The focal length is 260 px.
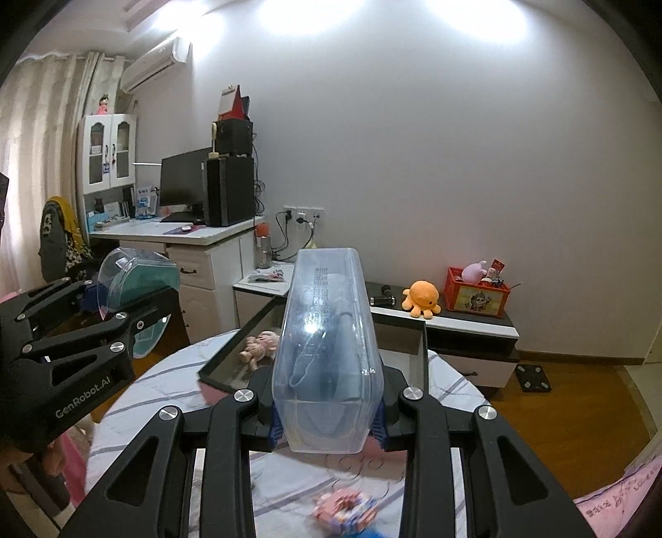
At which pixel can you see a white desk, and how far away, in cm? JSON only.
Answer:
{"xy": [198, 236], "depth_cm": 105.9}

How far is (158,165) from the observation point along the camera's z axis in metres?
1.585

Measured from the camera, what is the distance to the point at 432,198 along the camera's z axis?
1183 mm

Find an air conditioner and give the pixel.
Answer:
(157, 62)

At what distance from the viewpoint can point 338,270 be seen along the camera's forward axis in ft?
0.365

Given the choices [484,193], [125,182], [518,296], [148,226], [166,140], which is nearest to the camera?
[484,193]

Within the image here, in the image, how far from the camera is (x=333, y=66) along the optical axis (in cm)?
102.8

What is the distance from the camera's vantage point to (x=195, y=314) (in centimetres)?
123.8

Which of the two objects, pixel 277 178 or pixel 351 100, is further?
pixel 277 178

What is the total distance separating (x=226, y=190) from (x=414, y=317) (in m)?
1.093

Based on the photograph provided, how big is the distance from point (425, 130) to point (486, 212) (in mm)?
528

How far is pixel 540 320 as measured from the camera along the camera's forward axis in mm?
1207

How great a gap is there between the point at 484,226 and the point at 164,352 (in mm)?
2023

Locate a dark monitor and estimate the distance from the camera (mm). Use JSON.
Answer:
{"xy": [181, 182], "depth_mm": 1387}

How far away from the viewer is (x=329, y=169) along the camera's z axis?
1.279 meters

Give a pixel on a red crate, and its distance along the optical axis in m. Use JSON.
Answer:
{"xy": [476, 296], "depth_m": 1.096}

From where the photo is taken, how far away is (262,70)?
1120 millimetres

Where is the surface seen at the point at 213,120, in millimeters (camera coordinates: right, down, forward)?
(-748, -1091, 1333)

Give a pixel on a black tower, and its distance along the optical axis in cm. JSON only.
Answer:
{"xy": [230, 190], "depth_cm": 118.7}

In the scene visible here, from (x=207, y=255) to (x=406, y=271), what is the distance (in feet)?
3.386

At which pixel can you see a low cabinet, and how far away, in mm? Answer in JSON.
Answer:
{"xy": [472, 327], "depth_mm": 1017}

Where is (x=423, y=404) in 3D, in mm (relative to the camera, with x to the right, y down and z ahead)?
(31, 38, 69)

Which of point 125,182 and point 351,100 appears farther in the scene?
point 125,182
